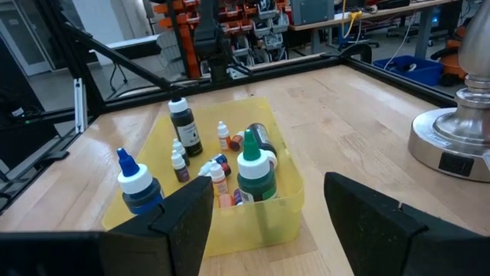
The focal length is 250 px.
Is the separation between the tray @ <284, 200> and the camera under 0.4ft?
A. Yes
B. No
B

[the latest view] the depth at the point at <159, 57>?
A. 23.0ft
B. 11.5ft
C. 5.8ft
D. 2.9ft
B

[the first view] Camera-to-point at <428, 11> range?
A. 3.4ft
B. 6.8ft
B

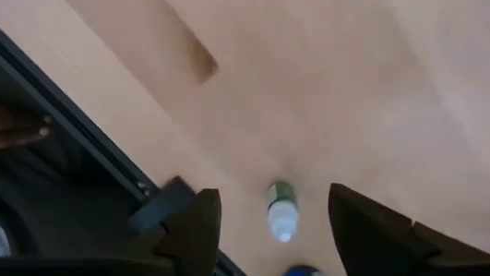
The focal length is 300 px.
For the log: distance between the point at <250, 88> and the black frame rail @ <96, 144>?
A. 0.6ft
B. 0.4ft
B

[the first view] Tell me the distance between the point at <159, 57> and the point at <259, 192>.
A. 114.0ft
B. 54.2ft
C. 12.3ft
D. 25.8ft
C

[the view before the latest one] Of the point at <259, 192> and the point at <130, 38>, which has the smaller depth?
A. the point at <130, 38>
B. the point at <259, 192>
B

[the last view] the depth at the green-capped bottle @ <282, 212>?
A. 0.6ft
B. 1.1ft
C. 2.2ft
A

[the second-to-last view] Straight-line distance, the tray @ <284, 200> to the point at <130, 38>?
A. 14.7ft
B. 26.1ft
A

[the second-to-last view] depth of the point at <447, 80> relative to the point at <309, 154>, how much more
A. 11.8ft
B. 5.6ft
B

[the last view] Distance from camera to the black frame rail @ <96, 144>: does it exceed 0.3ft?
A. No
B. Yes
B

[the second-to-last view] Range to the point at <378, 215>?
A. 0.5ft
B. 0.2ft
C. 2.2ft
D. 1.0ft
B

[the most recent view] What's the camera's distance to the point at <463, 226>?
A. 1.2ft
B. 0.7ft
B

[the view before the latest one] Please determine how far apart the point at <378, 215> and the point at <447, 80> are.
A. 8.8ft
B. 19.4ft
A

